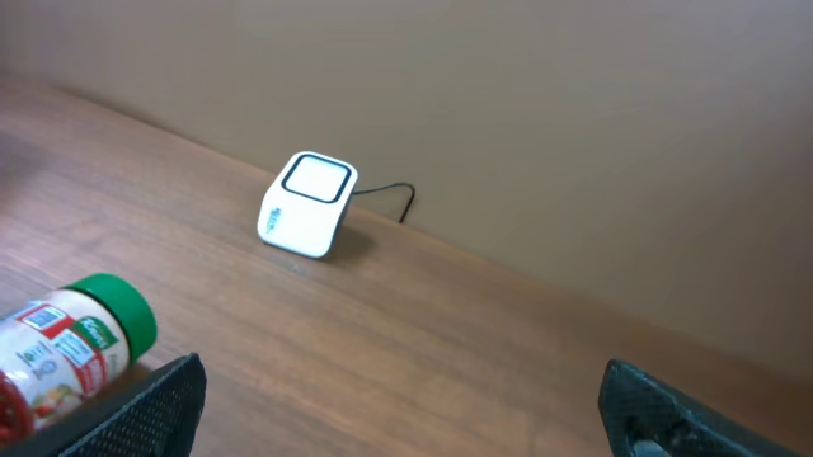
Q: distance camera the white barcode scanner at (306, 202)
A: 477 mm
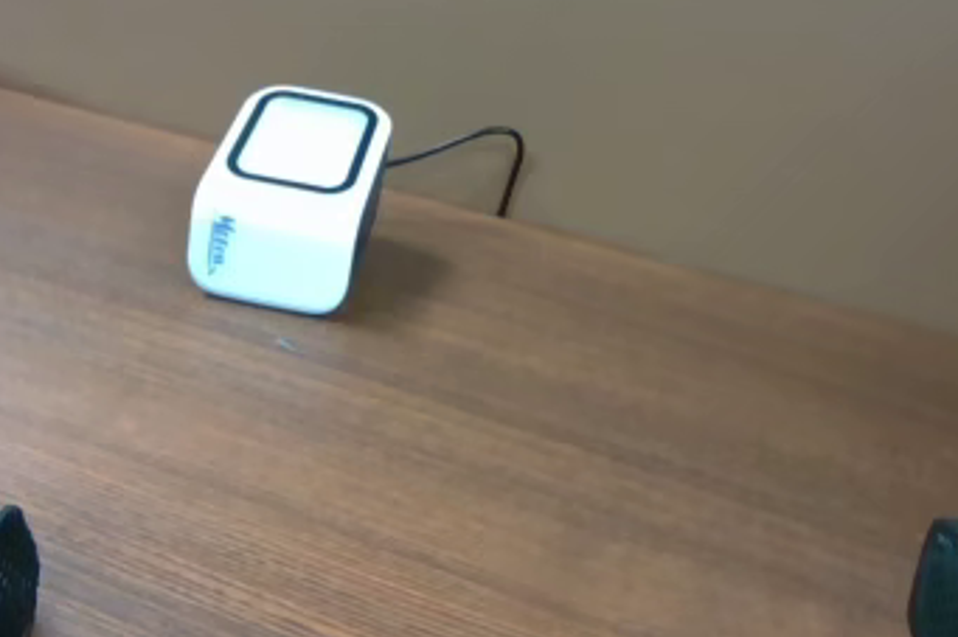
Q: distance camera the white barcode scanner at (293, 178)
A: 496 mm
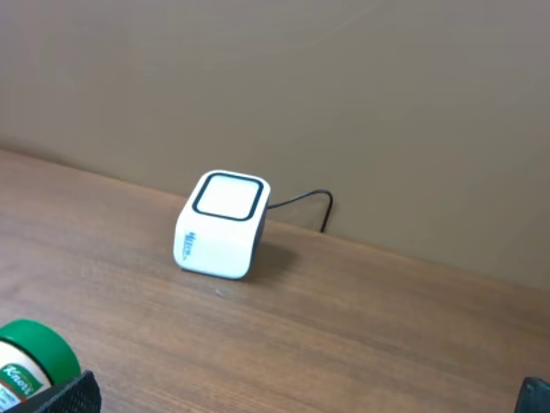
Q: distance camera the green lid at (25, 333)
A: 273 mm
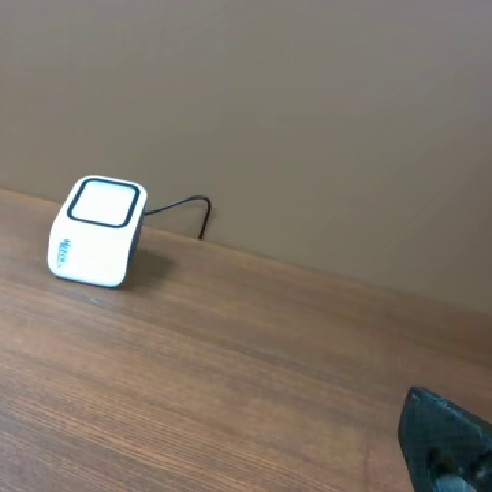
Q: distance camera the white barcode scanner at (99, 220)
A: 496 mm
